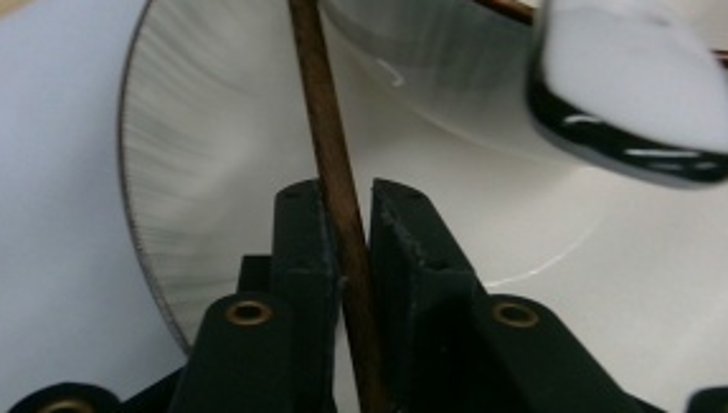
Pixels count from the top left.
distance camera the spot @ (630, 79)
Answer in a sentence. Answer: Looking through the camera, the spot @ (630, 79) is about 4.8 cm away.
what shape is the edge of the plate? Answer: it's curved, like part of a circle.
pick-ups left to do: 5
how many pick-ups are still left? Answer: there are 5 pick-ups left.
What depth would a depth sensor at the camera report for the thin brown chopstick @ (313, 51)? Answer in a sentence. Answer: The distance from the camera to the thin brown chopstick @ (313, 51) is 10.5 cm.
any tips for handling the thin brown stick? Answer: grip it gently but firmly
From this vantage point, how far off is the point at (303, 26)? Answer in a sentence. Answer: In this image, the depth of the point at (303, 26) is roughly 10.7 cm.
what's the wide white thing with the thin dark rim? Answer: it's a plate.
